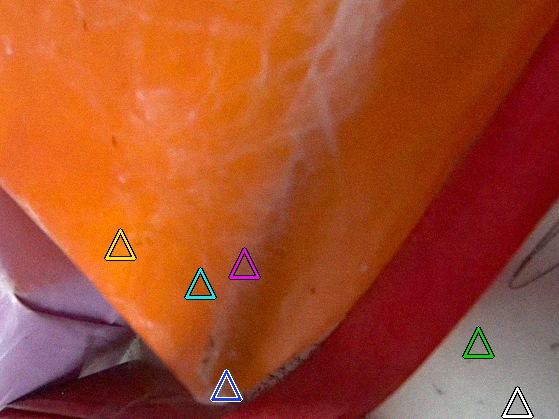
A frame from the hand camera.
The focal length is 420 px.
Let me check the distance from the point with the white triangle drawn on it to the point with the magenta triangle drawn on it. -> Approximately 9.7 cm
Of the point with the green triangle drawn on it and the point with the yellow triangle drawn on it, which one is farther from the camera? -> The point with the green triangle drawn on it
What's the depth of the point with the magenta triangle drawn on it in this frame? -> Approximately 6.3 cm
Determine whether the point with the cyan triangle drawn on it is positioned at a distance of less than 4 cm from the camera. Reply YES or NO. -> NO
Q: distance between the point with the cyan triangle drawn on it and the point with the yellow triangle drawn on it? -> Approximately 2.3 cm
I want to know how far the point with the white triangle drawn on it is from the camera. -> Approximately 12.0 cm
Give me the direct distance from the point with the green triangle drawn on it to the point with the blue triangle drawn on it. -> Approximately 8.2 cm
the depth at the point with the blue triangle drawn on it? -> Approximately 7.0 cm
